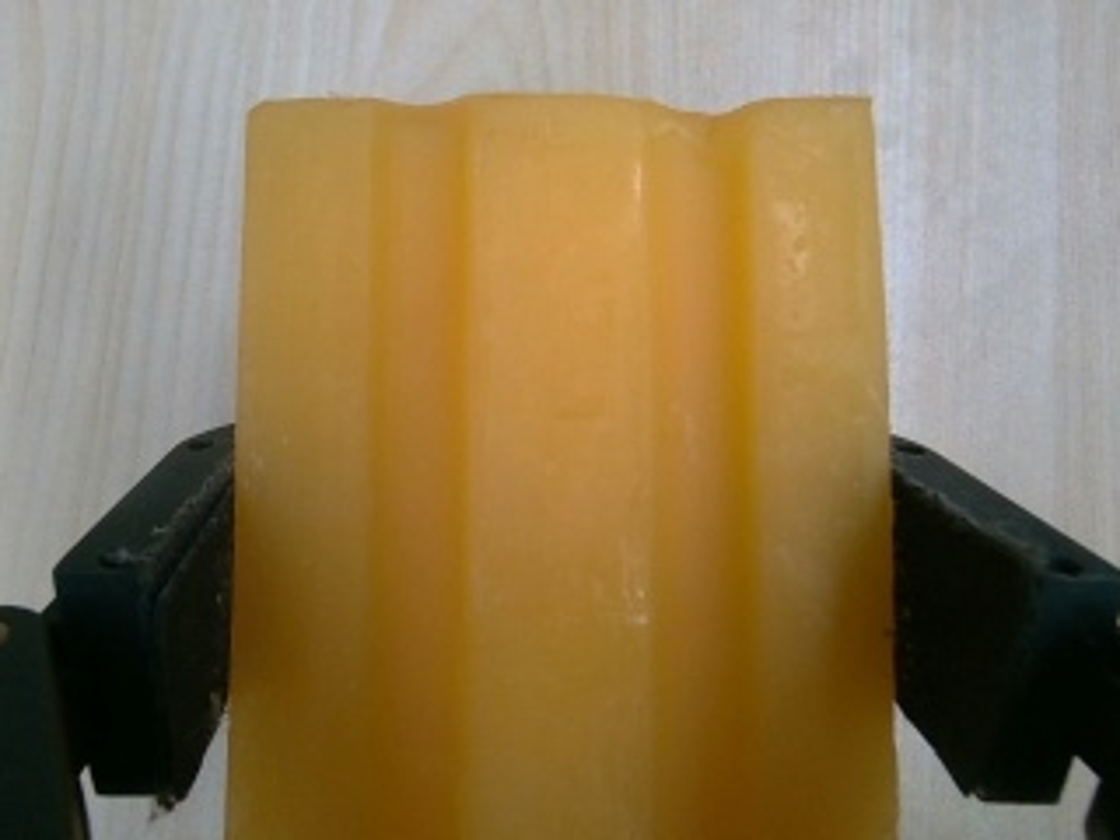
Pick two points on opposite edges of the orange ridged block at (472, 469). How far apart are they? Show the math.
Physical size ≈ 6.6 cm
Edges: (239, 469), (887, 469)
Size in the image = 887 - 239 = 648 px
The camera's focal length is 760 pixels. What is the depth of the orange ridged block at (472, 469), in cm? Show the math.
Depth = focal length · physical size / size in the image = 760 · 6.6 / 648 = 7.7 cm
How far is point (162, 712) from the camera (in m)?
0.068
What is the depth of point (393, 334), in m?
0.077
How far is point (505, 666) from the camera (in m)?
0.073
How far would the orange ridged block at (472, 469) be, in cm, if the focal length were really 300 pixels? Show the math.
Depth = focal length · physical size / size in the image = 300 · 6.6 / 648 = 3.1 cm
